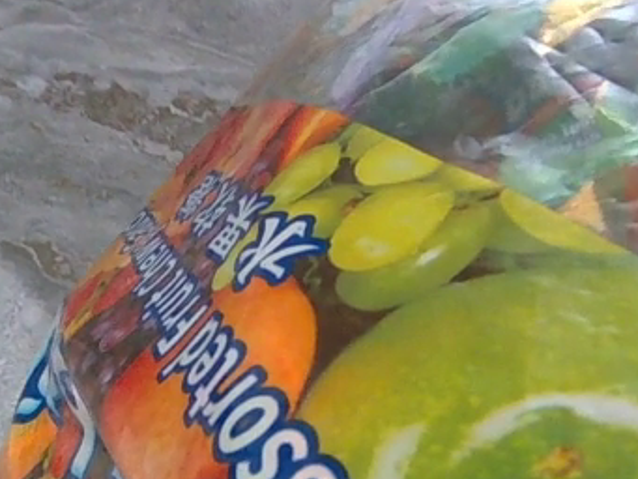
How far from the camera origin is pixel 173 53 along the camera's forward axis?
0.420 metres

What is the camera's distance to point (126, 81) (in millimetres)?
411

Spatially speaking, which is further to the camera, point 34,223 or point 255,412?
point 34,223

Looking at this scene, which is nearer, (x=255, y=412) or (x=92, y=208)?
(x=255, y=412)

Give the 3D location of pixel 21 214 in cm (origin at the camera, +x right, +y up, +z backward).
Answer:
(-15.6, 1.3, -37.5)

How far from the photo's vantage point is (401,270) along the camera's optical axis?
3.35 inches

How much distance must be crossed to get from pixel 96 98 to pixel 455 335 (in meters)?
0.370

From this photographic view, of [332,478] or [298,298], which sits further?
[298,298]

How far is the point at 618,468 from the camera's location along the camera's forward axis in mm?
59

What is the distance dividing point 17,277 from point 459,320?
0.331 m

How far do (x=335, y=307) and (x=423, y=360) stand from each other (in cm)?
1.5

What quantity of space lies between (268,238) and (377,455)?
0.044m

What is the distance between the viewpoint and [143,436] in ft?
0.299

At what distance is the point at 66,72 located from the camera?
411 millimetres

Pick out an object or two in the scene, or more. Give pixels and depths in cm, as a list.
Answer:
- glossy fruit-print snack packet (491,420): 6.5 cm

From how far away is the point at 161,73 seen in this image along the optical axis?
41.5 centimetres

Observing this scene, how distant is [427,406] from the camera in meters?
0.068

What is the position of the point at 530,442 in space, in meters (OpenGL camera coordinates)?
(0.018, -0.017, -0.063)
